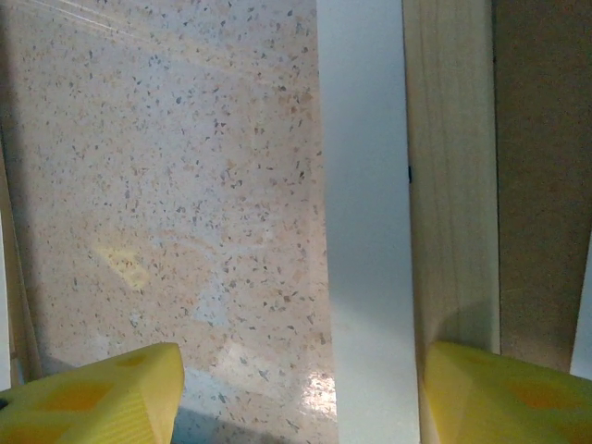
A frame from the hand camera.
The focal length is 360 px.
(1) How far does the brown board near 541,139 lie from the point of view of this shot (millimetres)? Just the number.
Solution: 96
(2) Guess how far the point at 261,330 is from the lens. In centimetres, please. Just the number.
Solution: 15.6
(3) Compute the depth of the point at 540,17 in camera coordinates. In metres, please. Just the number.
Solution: 0.093
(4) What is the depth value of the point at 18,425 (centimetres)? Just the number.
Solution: 5.8
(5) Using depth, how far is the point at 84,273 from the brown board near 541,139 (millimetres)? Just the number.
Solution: 248
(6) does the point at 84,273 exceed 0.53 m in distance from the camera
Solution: no
